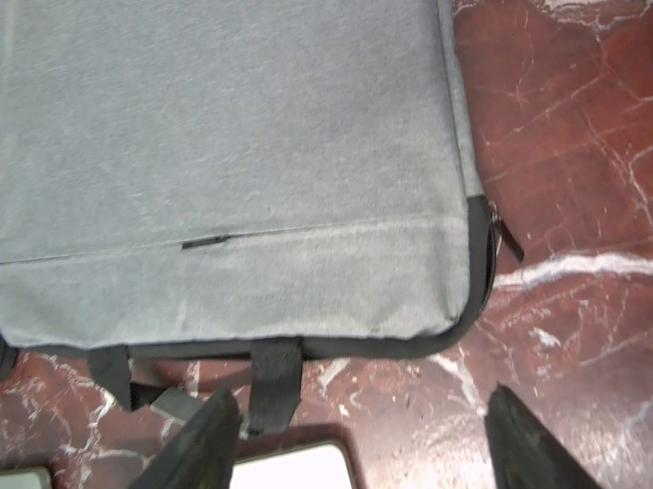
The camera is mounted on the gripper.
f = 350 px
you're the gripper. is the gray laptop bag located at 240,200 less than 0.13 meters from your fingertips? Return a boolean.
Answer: False
